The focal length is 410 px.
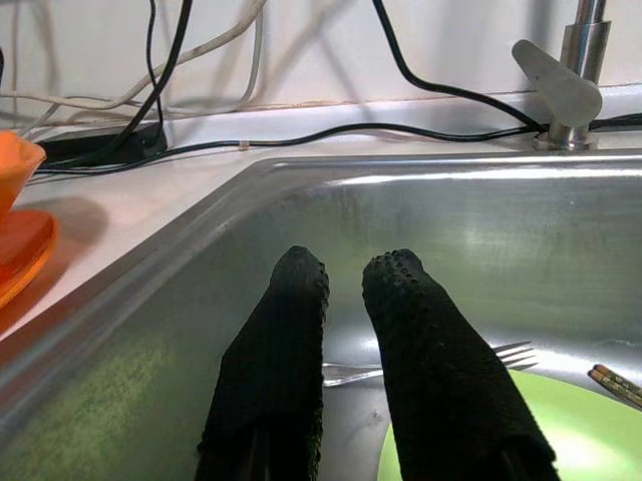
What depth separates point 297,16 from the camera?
1.266 feet

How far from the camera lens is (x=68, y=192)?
1.197 ft

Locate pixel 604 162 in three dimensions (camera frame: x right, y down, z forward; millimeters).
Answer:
(201, -51, 281)

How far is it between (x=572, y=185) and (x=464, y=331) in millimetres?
271

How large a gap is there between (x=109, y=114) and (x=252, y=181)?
261mm

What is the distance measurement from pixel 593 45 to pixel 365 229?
20.5 cm

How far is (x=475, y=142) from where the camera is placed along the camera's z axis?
14.13 inches

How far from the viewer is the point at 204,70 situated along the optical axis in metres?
0.435

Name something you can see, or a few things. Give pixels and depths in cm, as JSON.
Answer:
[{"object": "fork", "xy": [513, 353], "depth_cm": 34.0}]

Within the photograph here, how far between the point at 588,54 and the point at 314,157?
8.55 inches

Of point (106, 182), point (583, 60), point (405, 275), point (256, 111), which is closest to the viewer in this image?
point (405, 275)

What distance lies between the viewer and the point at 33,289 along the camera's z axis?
0.210 meters

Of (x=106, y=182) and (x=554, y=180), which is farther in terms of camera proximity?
(x=106, y=182)

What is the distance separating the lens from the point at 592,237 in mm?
293

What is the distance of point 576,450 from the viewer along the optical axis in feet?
0.852

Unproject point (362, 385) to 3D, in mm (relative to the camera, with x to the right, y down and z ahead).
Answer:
(37, 129, 344)

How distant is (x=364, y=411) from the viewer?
1.074 ft

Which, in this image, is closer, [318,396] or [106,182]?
[318,396]
